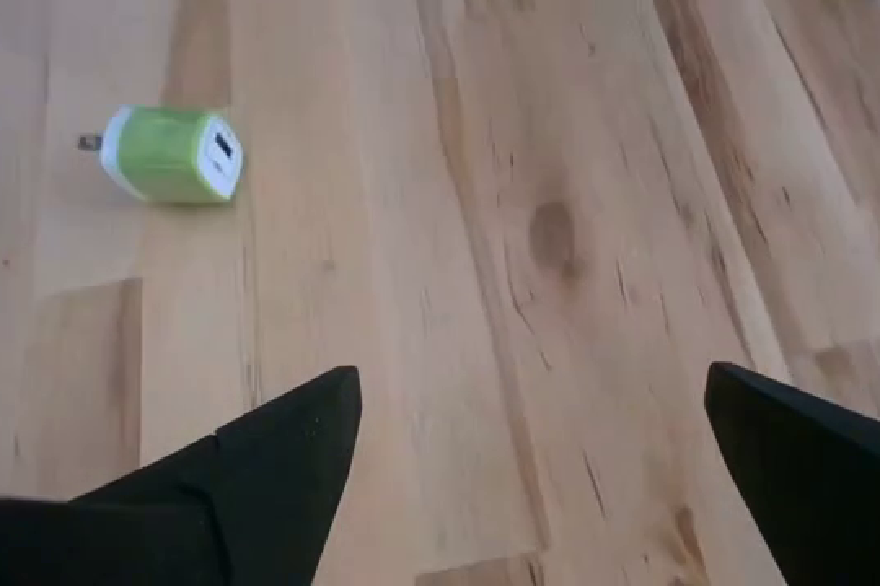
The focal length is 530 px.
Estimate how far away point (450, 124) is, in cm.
21.0
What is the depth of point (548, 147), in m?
0.204
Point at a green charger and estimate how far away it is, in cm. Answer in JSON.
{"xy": [170, 148], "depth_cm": 18.2}
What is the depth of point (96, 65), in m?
0.230
